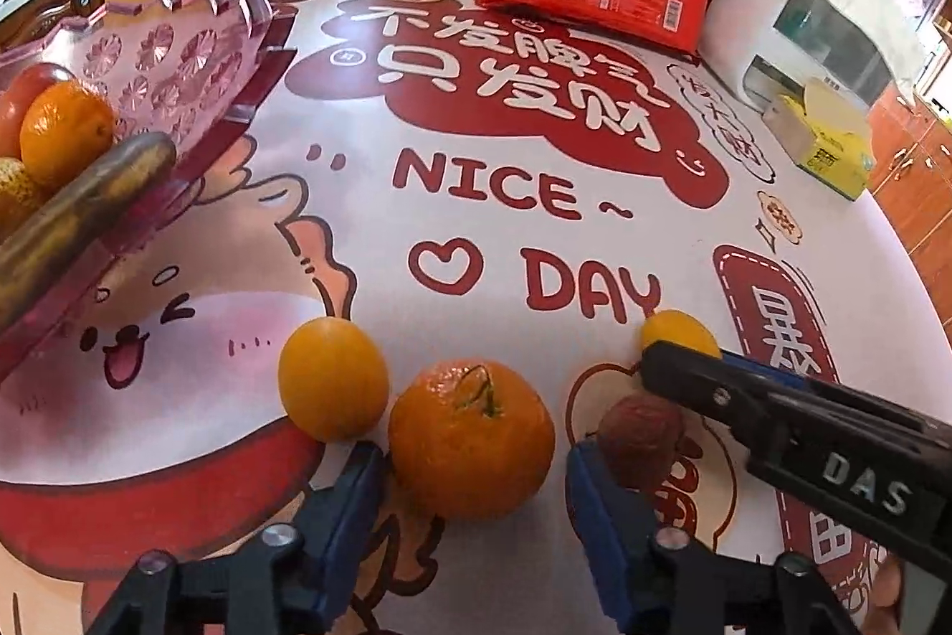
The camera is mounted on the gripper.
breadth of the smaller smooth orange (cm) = 3
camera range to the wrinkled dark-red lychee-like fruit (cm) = 12
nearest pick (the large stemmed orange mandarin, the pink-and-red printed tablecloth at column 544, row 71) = large stemmed orange mandarin
